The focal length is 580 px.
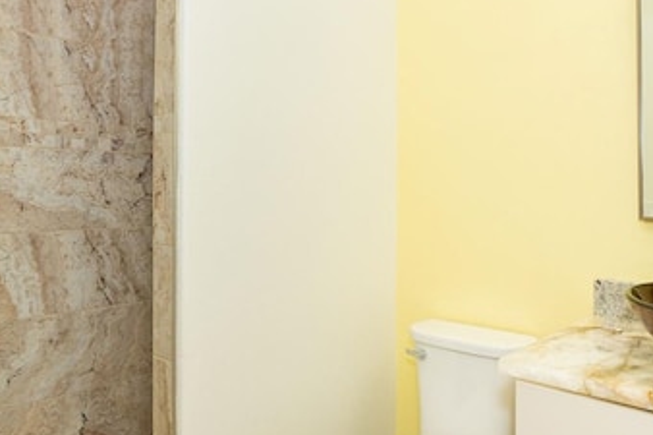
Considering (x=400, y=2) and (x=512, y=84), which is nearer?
(x=512, y=84)

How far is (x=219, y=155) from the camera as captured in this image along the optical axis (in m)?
1.66

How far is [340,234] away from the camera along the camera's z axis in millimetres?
2012

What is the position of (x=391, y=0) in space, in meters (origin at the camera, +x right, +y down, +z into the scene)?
(0.25, -0.83, 2.14)

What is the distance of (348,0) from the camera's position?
78.8 inches

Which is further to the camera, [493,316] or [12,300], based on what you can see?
[12,300]

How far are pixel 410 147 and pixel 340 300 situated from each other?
2.03 feet

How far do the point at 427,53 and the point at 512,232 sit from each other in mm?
733

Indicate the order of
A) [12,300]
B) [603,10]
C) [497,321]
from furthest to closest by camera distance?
[12,300]
[497,321]
[603,10]

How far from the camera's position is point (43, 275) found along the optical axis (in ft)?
7.43

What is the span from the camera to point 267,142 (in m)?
1.78

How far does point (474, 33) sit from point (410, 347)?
3.81ft

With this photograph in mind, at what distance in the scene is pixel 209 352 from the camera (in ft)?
5.44

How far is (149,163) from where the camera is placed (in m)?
2.53

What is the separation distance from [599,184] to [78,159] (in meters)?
1.89

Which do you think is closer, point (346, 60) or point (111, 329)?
point (346, 60)

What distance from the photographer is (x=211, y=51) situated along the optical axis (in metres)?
1.62

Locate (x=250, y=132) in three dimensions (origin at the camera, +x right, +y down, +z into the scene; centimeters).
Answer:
(-21, -25, 173)

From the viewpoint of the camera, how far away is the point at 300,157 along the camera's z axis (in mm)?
1872

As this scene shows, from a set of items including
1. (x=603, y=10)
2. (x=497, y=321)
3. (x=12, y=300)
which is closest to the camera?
(x=603, y=10)

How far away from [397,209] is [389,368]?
598mm

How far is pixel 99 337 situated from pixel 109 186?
1.94 ft

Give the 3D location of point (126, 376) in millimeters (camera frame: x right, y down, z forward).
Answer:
(-786, 632, 2486)
